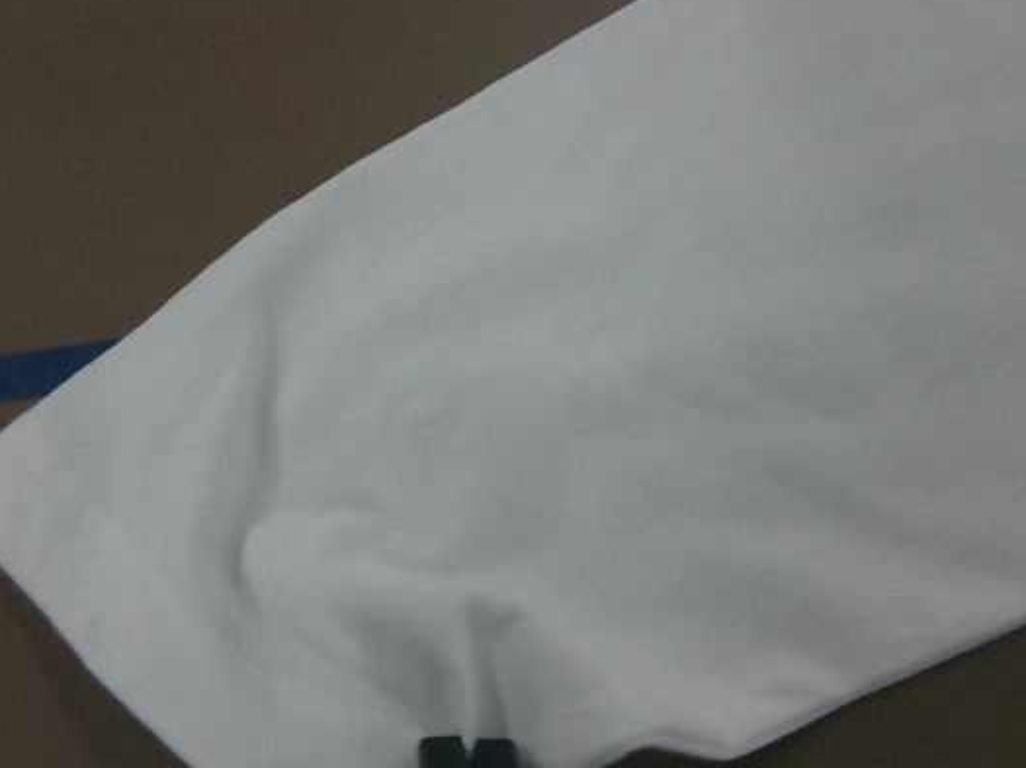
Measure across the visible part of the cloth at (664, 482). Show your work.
True span ≈ 14.6 cm
Edge pixels: (455, 108), (800, 726)
Span in pixels = sqrt((800 - 455)^2 + (726 - 108)^2) = 708 px
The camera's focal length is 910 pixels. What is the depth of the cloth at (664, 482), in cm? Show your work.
Distance from the camera = focal length * true span / span in pixels = 910 * 14.6 / 708 = 18.8 cm
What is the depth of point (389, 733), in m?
0.167
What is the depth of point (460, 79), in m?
0.213
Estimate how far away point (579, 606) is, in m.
0.177
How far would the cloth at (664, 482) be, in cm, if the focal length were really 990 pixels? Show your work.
Distance from the camera = focal length * true span / span in pixels = 990 * 14.6 / 708 = 20.4 cm
